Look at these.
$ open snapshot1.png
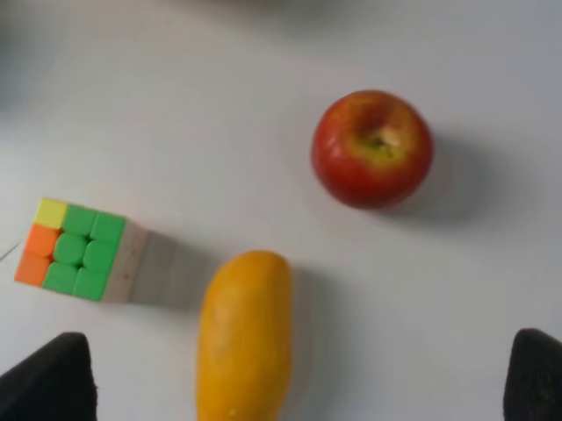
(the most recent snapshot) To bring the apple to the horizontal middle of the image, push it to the left.
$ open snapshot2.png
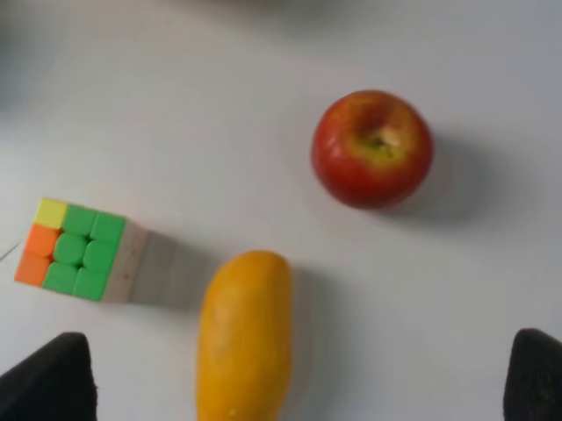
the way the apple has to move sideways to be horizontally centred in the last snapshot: left.
